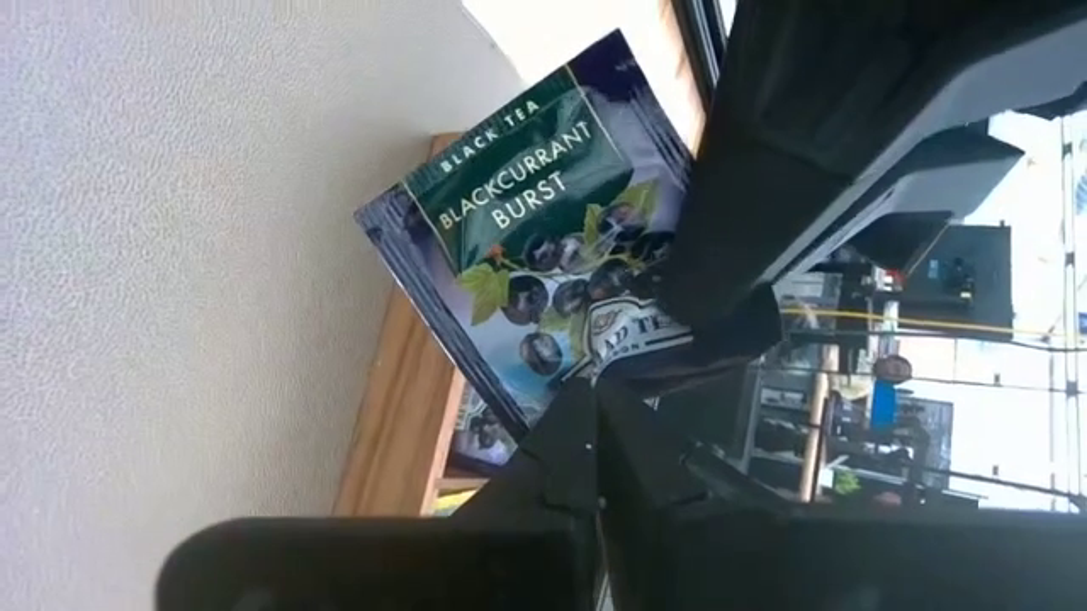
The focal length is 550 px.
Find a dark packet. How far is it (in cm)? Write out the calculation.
Pixel: (518, 231)
Edges: (485, 121), (664, 389)
Span in the image = sqrt((664 - 485)**2 + (389 - 121)**2) = 322 px
Actual span ~ 6.5 cm
Depth = focal length * actual span / span in the image = 550 * 6.5 / 322 = 11.1 cm
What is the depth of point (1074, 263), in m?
2.803
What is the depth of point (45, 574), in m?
0.157
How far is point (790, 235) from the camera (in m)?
0.097
